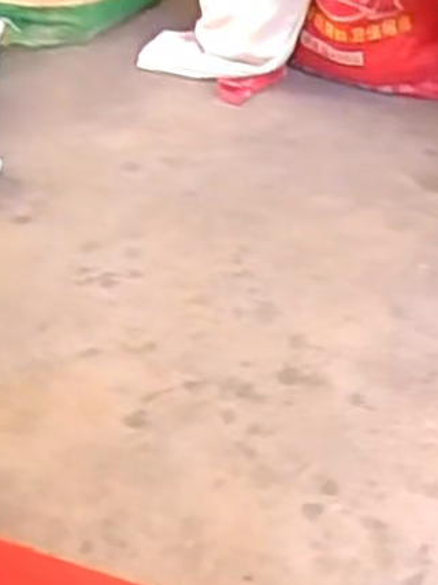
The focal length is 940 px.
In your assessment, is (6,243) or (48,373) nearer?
(48,373)

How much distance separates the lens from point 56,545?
0.814 m

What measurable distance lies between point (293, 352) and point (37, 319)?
0.916 feet

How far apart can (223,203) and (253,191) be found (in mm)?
50

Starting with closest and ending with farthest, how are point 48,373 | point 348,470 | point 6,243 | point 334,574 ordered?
point 334,574 < point 348,470 < point 48,373 < point 6,243

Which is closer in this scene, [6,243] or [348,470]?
[348,470]

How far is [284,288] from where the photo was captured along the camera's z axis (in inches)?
42.99

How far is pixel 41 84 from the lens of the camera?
4.828 ft

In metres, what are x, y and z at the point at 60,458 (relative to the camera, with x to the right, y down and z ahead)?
(-0.148, 0.157, 0.899)

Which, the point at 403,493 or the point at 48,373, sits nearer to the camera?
the point at 403,493

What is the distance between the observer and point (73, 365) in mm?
995

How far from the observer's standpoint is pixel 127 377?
97.4 centimetres

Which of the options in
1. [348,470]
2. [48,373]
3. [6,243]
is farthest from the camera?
[6,243]

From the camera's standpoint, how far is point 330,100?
143.7cm

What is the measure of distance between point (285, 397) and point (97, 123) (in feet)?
1.979

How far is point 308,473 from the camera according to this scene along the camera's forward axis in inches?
34.42

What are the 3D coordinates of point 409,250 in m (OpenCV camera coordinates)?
(0.236, -0.052, 1.150)

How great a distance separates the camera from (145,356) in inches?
39.13

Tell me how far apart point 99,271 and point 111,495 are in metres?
0.336

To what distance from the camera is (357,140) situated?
1.347 meters

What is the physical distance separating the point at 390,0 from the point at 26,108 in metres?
0.537

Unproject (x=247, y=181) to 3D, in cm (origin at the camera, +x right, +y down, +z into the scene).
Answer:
(3.9, -14.7, 128.1)

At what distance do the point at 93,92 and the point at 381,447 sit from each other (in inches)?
31.11
